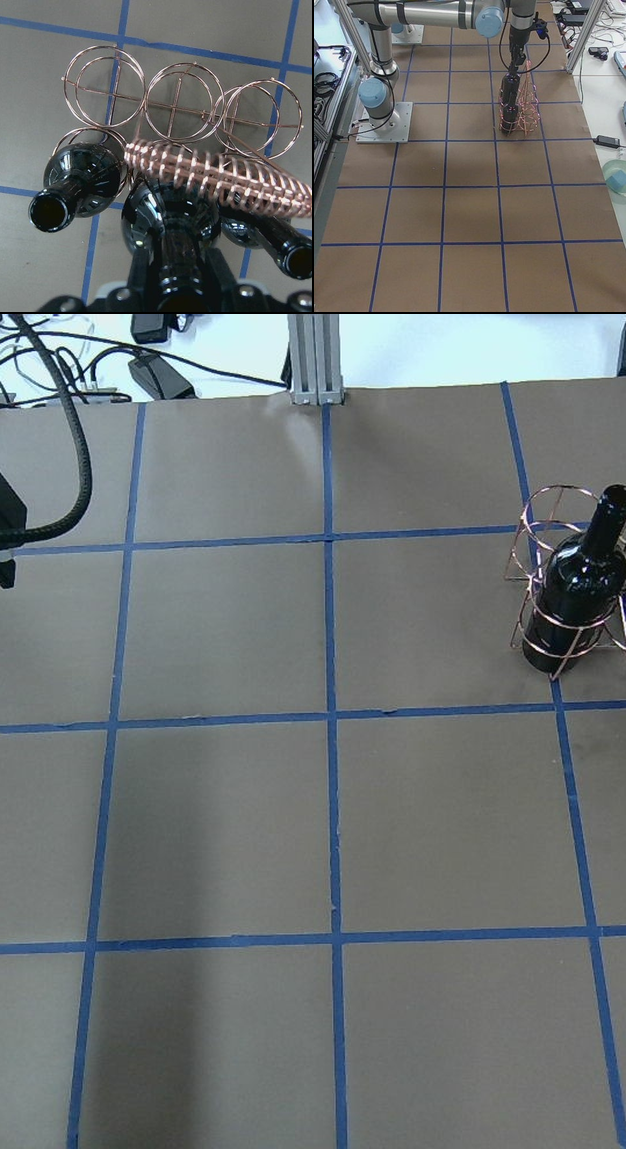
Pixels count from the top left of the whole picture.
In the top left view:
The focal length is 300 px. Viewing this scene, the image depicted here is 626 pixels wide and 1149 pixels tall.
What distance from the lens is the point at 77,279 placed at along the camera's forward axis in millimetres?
465

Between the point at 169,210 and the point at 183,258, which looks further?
the point at 169,210

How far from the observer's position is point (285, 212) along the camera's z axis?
0.402 ft

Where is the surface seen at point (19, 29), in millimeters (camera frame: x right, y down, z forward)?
(-189, -176, 415)

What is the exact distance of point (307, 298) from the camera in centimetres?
10.5

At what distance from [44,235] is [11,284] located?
0.316ft

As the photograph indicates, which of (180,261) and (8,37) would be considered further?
(8,37)

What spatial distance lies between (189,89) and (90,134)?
6.15 inches

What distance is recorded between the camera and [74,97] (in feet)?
1.410

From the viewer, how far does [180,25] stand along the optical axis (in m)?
0.419

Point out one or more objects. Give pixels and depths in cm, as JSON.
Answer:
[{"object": "coiled handle", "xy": [230, 179], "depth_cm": 11.7}]

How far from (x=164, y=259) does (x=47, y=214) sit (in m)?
0.087

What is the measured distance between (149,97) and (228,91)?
0.371 feet

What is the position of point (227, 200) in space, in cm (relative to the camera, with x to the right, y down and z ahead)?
(2.8, 1.7, 11.8)

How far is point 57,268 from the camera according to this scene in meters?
0.462

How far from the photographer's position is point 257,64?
429mm

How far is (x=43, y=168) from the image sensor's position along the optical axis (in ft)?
1.451

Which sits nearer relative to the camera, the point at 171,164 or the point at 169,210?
the point at 171,164
